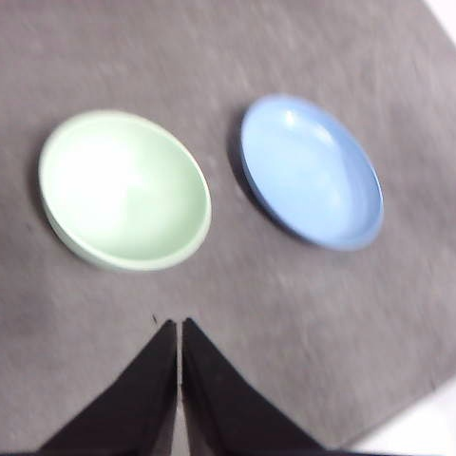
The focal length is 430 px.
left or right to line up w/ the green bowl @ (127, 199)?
left
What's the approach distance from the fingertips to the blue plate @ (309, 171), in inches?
about 15.9 in
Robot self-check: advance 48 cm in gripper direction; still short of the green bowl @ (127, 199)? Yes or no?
no
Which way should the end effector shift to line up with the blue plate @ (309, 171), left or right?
right
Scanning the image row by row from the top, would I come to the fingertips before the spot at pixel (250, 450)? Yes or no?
yes
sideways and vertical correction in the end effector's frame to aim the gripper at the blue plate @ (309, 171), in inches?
right by 6.1 in, down by 1.8 in
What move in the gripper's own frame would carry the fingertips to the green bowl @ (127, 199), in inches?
left by 1.8 in, down by 1.5 in, forward by 10.1 in
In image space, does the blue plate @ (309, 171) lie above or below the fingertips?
above
